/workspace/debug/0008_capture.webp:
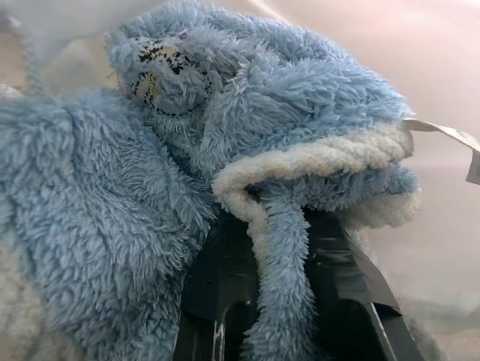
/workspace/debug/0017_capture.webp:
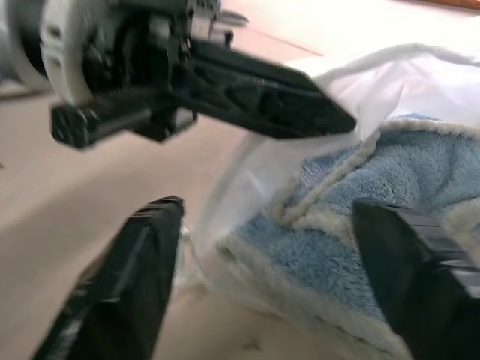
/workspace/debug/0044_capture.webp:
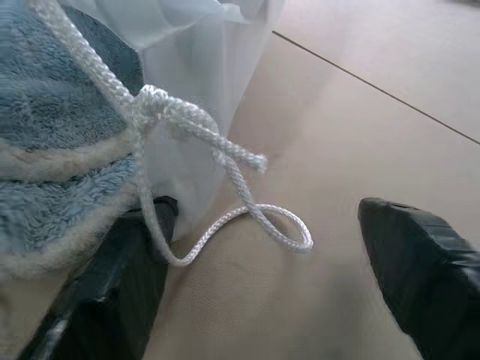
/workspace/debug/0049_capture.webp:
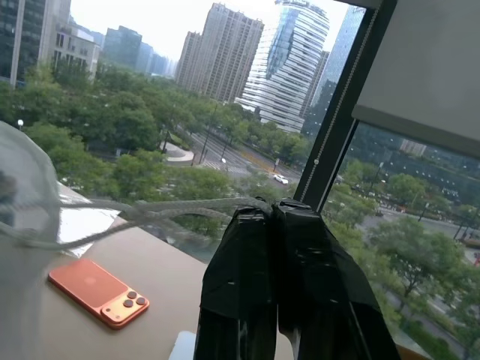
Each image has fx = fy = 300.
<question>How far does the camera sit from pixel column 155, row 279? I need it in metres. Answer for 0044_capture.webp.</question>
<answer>0.073 m</answer>
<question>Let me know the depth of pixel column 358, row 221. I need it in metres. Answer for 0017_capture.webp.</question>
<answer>0.095 m</answer>
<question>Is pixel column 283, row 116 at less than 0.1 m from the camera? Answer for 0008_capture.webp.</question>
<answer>Yes</answer>
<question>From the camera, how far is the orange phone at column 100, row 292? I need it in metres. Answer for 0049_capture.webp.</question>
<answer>0.447 m</answer>
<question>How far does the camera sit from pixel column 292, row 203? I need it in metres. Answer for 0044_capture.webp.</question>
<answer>0.116 m</answer>
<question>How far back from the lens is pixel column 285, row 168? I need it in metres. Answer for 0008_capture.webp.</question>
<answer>0.062 m</answer>
